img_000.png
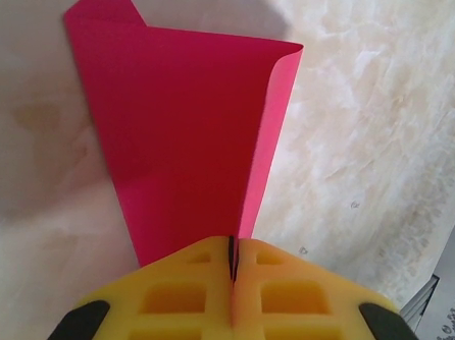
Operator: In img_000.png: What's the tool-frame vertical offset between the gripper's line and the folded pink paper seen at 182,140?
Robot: up by 0.8in
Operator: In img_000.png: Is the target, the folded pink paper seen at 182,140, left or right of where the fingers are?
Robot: left
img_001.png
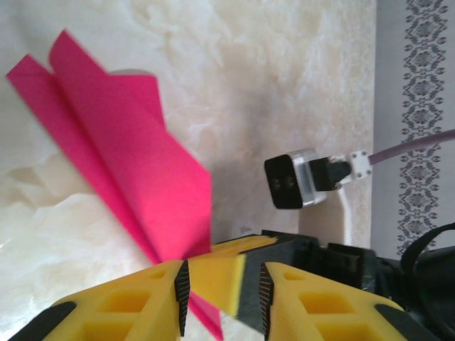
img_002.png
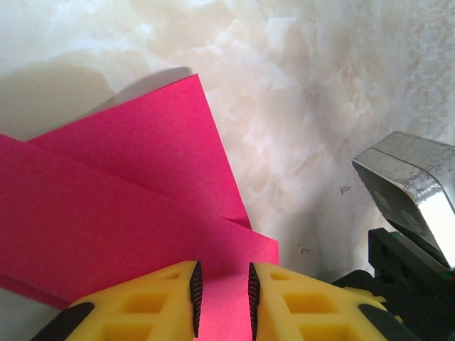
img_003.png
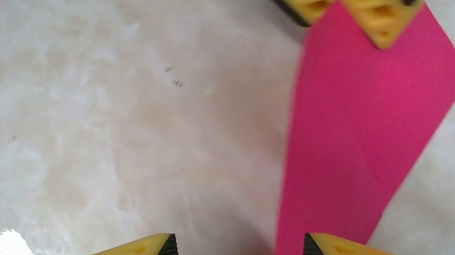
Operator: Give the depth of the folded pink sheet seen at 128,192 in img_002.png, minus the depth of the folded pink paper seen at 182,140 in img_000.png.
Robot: -1.2in
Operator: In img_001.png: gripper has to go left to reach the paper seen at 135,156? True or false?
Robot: true
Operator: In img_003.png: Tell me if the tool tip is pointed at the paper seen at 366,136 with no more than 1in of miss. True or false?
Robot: false
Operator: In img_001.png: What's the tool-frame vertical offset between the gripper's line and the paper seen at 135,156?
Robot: up by 0.5in
